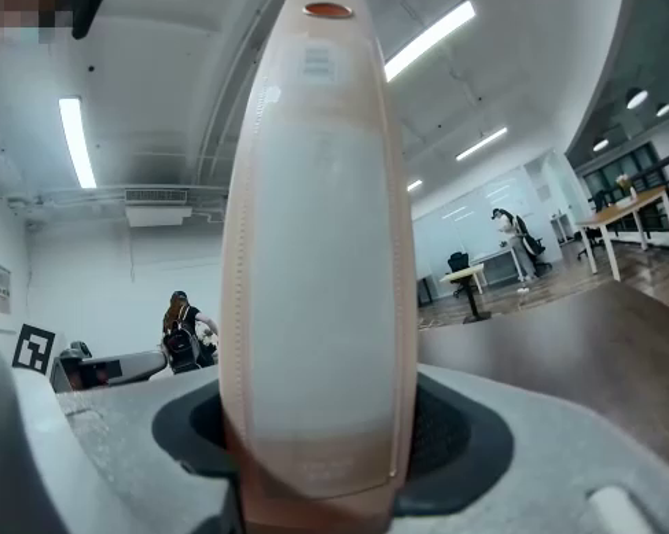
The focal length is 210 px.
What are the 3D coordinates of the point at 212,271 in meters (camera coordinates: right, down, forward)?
(-2.127, 0.084, 3.291)

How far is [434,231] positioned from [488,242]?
1.40m

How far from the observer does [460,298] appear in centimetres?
437.7

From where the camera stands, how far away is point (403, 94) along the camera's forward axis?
2.74 metres

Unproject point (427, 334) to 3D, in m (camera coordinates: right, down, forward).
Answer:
(0.365, 0.265, 0.758)

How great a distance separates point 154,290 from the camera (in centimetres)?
259.6

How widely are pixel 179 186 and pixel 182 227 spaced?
104.5 centimetres

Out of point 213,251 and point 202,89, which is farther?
point 213,251

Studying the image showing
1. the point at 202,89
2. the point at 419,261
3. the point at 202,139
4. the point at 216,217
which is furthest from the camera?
the point at 419,261

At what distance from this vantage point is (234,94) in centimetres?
186.7

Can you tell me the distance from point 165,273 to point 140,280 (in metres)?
0.41

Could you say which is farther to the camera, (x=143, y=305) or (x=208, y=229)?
(x=208, y=229)

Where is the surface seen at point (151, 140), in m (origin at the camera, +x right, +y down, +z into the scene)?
(-2.393, -1.643, 1.892)

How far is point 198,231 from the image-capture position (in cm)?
331.8

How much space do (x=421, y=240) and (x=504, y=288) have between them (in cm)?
250.8

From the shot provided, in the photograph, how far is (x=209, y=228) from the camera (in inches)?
136.55

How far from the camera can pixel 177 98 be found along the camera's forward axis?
1.57 m

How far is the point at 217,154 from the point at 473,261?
221.29 inches

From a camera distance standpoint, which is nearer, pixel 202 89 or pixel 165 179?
pixel 202 89

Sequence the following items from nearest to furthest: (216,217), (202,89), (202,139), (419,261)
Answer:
(202,89)
(202,139)
(216,217)
(419,261)

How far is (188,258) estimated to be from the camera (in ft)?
10.13

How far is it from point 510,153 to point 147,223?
7487 millimetres

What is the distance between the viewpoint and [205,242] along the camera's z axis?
3.35m
